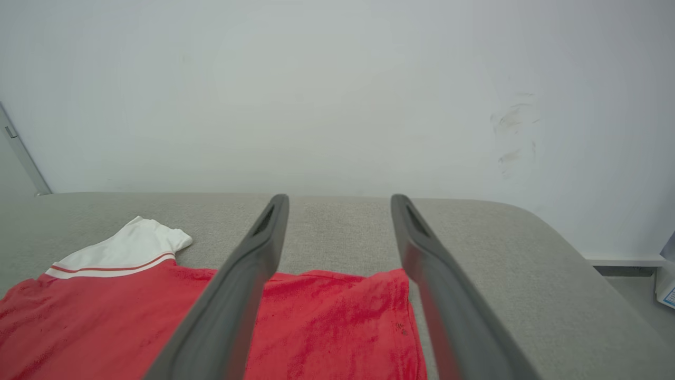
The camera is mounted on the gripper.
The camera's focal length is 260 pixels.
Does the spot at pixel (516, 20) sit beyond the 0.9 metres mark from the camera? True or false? False
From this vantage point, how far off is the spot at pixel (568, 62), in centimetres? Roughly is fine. Approximately 51 centimetres.
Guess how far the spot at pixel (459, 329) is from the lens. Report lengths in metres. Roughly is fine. About 0.06 metres.
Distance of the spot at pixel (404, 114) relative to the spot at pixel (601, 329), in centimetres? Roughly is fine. It's about 48 centimetres.
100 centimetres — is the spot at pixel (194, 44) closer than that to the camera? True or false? True
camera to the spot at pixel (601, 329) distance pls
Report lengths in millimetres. About 245 millimetres.
